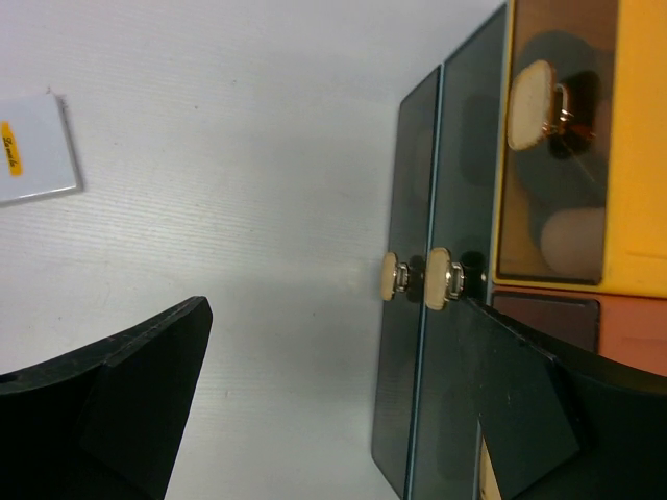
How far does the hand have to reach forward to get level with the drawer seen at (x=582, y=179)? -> The remaining forward travel before the fingers are even with the drawer seen at (x=582, y=179) is 5.1 centimeters.
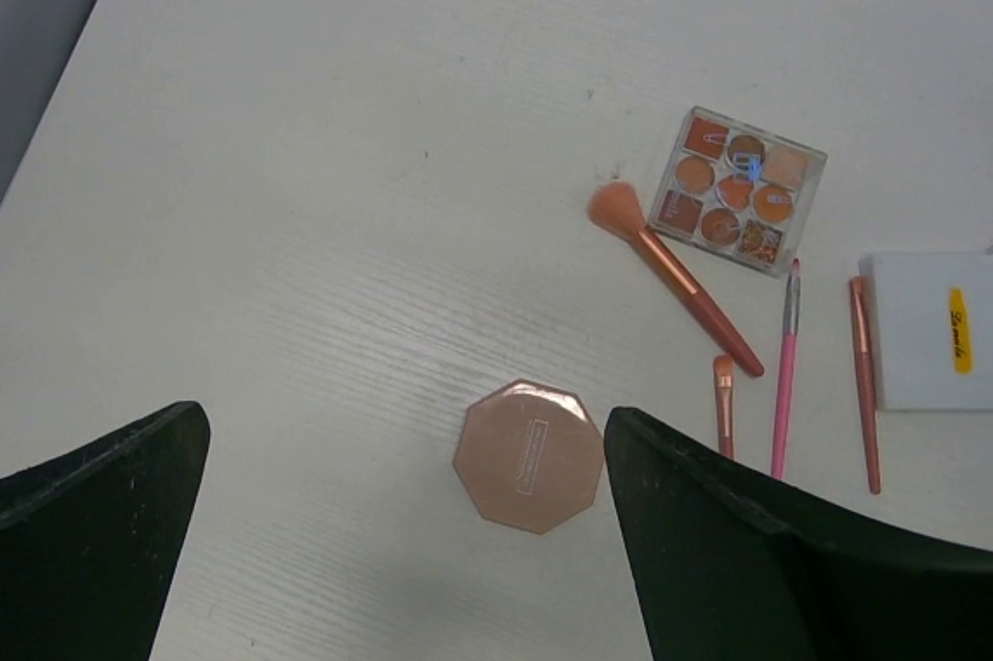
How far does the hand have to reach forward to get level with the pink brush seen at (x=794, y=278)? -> The remaining forward travel before the fingers are even with the pink brush seen at (x=794, y=278) is 15.2 centimeters.
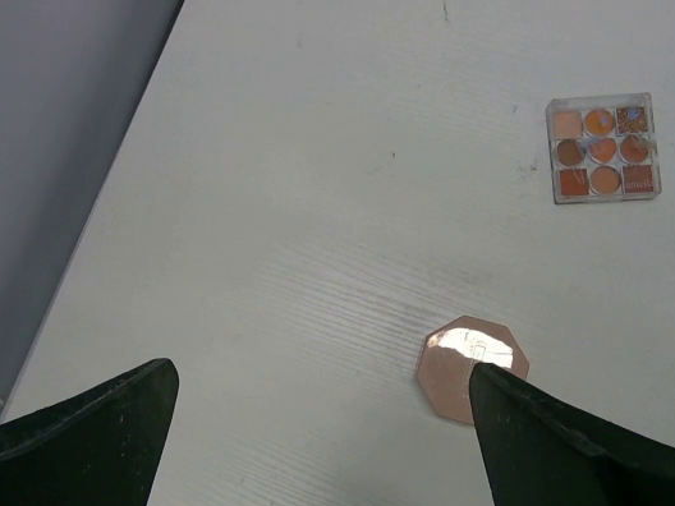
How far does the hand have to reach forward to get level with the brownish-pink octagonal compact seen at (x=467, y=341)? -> The remaining forward travel before the fingers are even with the brownish-pink octagonal compact seen at (x=467, y=341) is 9.5 centimeters.
